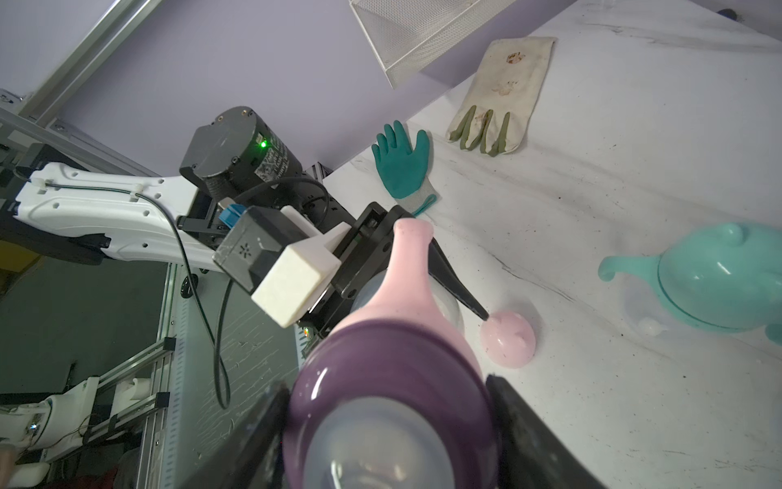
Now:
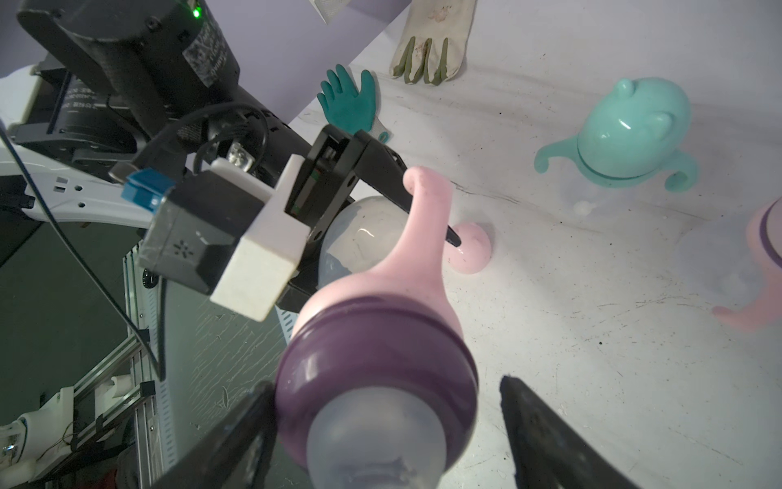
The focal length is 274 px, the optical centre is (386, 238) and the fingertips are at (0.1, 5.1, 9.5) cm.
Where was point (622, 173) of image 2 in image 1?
[716, 320]
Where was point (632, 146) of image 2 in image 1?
[735, 299]
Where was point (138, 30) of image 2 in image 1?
[227, 166]
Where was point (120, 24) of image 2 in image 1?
[220, 164]
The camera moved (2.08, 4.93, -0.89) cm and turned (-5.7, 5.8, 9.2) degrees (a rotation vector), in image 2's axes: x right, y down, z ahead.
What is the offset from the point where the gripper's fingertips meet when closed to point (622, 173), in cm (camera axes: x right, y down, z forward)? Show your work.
Same point in image 1: (716, 320)
Lens distortion: small, but non-square pixels can throw off triangulation
Estimated depth ≈ 23.5 cm
Right of the camera ≈ 20.4 cm
Down from the camera ≈ -5.2 cm
From the fingertips = (right, down, depth) - fingertips = (20.4, -5.2, 23.5) - (0.1, 5.1, 9.5) = (20.3, -10.3, 14.0) cm
If I closed now, would that point be between the fingertips? no
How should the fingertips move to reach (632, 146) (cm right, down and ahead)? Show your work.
Same point in image 1: (735, 299)
Lens distortion: small, but non-square pixels can throw off triangulation
Estimated depth ≈ 21.2 cm
Right of the camera ≈ 19.1 cm
Down from the camera ≈ -6.6 cm
From the fingertips = (right, down, depth) - fingertips = (19.1, -6.6, 21.2) - (0.1, 5.1, 9.5) = (19.0, -11.7, 11.7) cm
If I closed now, would that point be between the fingertips? no
